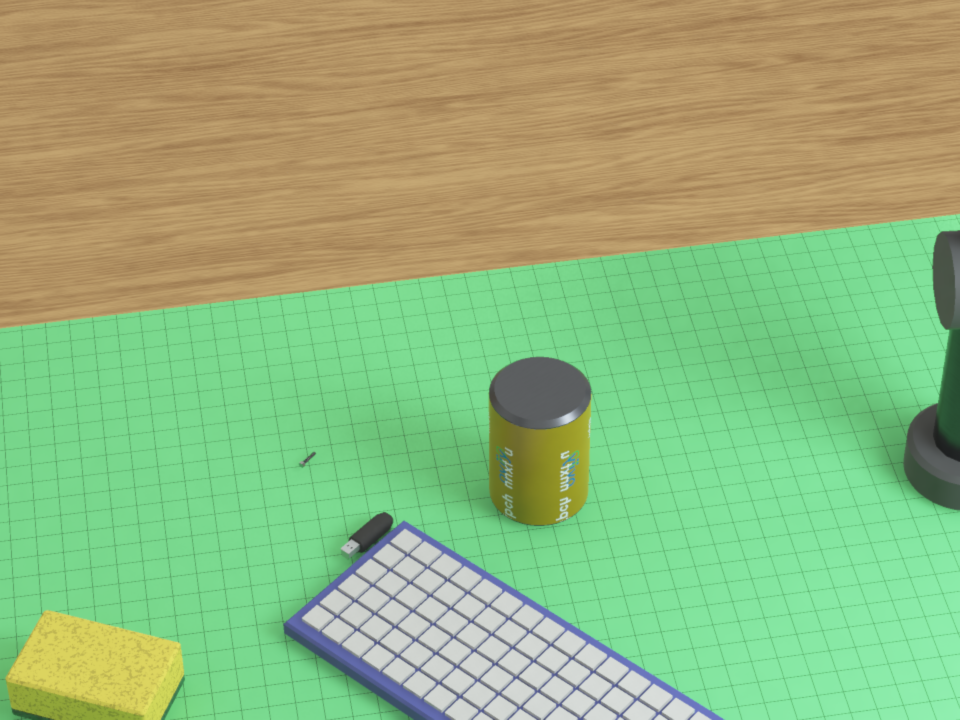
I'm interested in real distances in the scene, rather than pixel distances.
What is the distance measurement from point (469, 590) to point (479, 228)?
177.6 cm

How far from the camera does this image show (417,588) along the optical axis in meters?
1.926

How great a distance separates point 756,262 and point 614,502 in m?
0.296

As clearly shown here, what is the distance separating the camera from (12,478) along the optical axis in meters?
2.027

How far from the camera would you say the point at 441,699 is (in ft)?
6.065

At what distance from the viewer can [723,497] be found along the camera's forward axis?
200.8 cm

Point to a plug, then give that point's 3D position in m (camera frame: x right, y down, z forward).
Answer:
(367, 534), at (-0.082, 0.128, 1.966)

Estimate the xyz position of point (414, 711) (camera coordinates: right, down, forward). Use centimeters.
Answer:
(-4.5, 24.1, 184.8)

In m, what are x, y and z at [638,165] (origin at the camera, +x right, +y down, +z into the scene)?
(0.222, -0.272, 3.761)

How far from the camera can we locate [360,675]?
1871 millimetres

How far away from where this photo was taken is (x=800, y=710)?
6.106ft

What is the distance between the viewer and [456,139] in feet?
12.486

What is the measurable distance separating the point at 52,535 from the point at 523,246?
1720 millimetres

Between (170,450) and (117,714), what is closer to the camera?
(117,714)

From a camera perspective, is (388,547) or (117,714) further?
(388,547)

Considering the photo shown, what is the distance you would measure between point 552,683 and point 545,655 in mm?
25

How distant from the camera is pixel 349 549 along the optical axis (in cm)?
195.9

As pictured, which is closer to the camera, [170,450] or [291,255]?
[170,450]
